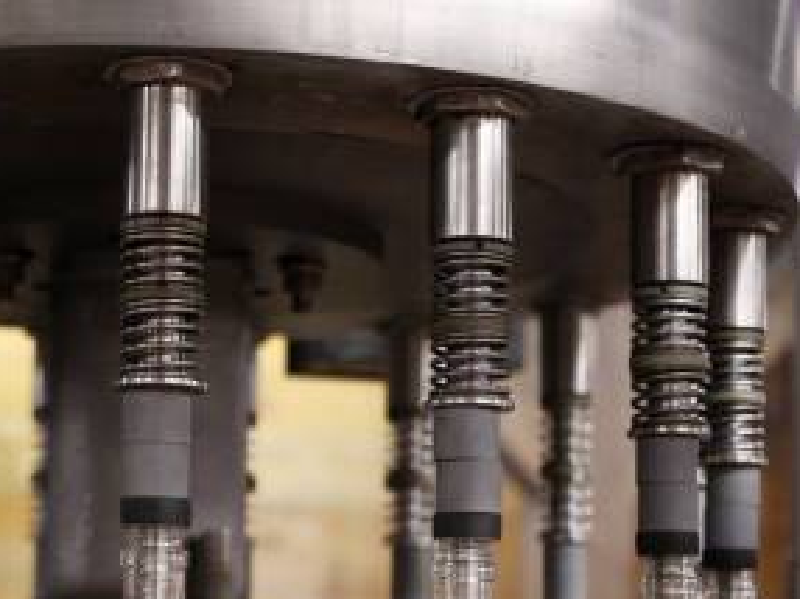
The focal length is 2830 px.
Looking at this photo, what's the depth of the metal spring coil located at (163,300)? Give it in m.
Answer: 1.3 m.
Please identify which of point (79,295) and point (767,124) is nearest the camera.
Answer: Point (767,124).
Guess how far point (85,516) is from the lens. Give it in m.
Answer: 1.8 m.
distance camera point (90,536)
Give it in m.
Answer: 1.8 m.
